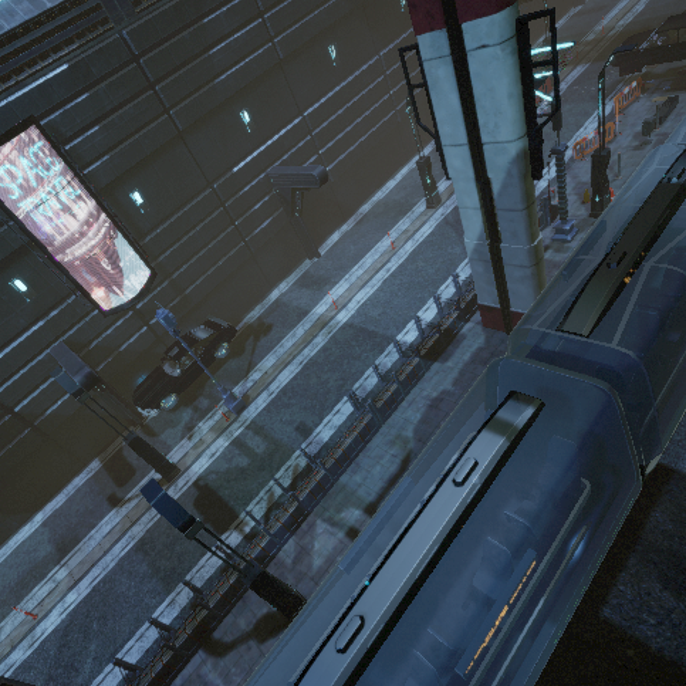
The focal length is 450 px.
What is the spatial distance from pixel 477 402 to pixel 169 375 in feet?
40.0

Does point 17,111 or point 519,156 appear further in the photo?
point 17,111

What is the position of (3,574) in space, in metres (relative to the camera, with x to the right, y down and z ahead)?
(-12.94, 8.83, 16.14)

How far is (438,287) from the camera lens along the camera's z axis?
18712 millimetres

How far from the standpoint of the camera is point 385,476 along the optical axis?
1339 cm

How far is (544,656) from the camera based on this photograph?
7808mm

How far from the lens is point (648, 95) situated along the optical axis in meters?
23.1

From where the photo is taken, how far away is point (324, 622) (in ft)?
36.2

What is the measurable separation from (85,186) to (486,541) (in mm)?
16871

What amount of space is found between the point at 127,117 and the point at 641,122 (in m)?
21.9

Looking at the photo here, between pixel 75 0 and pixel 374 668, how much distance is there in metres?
21.0

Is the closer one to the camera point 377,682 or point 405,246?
point 377,682

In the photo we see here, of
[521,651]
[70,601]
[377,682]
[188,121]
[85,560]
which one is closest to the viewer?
[377,682]

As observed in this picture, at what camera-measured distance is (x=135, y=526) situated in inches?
611

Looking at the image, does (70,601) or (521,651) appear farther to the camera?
(70,601)

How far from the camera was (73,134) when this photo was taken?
51.5ft

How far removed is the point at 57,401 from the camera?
17470 millimetres

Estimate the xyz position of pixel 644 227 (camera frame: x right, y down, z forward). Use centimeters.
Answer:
(575, -218, 924)

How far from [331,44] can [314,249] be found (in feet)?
31.4

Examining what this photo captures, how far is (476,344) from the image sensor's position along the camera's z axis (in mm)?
15805

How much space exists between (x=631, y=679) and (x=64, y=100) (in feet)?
73.4

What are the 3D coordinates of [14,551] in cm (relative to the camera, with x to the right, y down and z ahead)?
(-1296, 826, 1678)

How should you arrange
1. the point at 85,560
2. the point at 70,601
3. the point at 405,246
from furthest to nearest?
the point at 405,246 > the point at 85,560 > the point at 70,601
